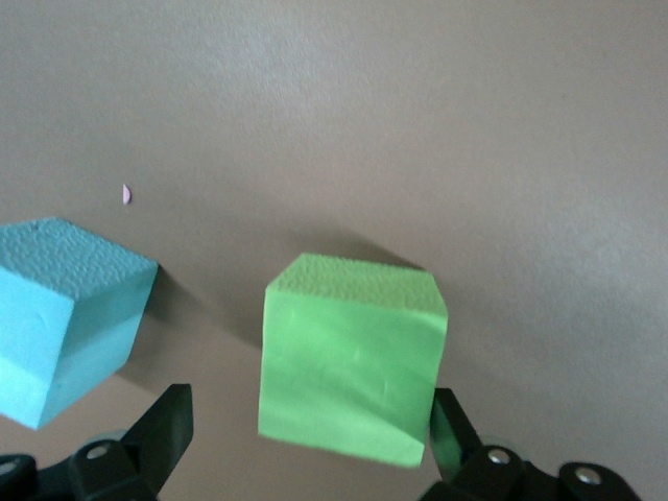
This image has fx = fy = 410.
**Question:** Which is the more distant of the green cube near (353, 360) and the surface at (253, 432)?
**Answer:** The surface at (253, 432).

**Question:** How much distance separates the camera from the surface at (54, 88)?
**Answer:** 18.6 centimetres.

**Question:** distance from camera to the surface at (302, 215)?
**Answer:** 18.8 centimetres.

**Question:** what is distance of the surface at (53, 403) to the camera
**Answer:** 16.2 centimetres.

**Question:** So is the surface at (26, 161) further from the camera than 12 centimetres, would you say? True or false?
**Answer:** True.

**Question:** Range to the surface at (65, 66)?
**Answer:** 18.3 centimetres.

**Question:** Could you work out the distance between the surface at (53, 403) and the green cube near (353, 360)?
**Answer:** 12.6 centimetres.

**Question:** What distance separates the surface at (571, 439) from the camera?
**Answer:** 20.0 centimetres.

